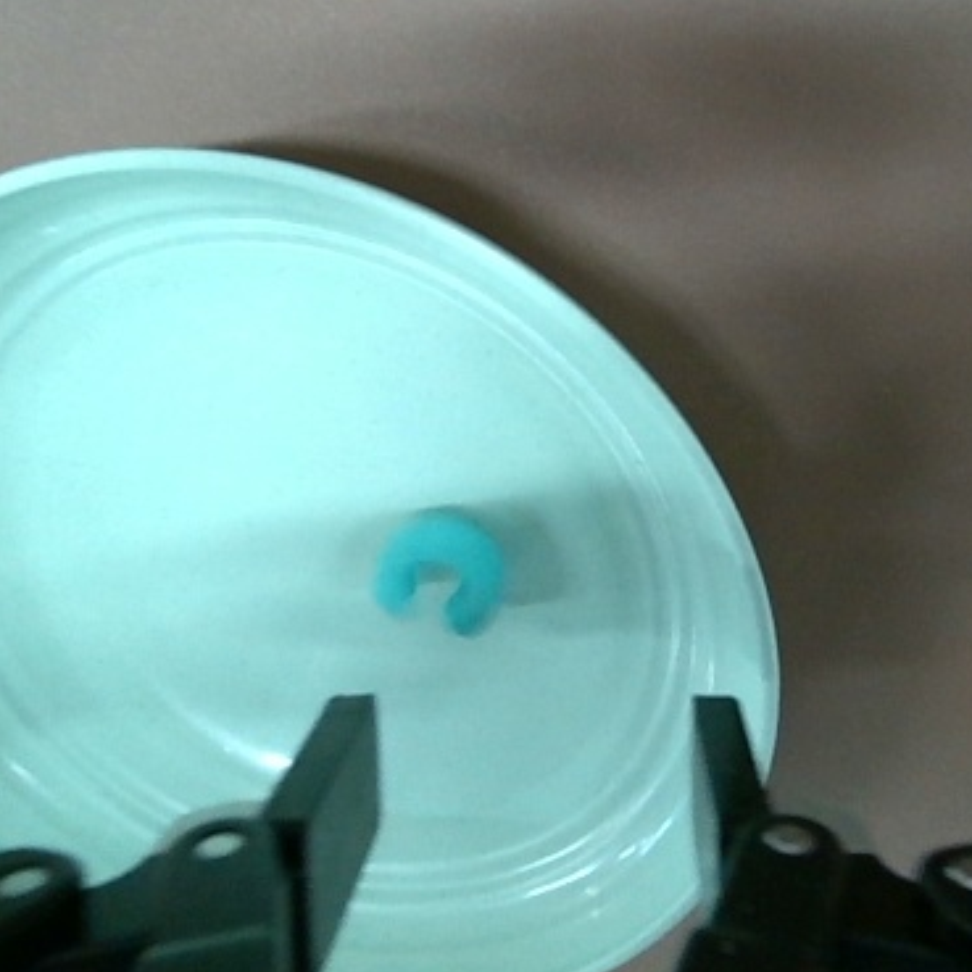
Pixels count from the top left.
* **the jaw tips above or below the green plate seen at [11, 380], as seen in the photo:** Below.
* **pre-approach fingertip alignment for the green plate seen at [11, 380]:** 10 cm to the left and 6 cm up.
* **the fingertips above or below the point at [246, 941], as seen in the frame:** Above.
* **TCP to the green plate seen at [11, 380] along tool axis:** 4 cm.
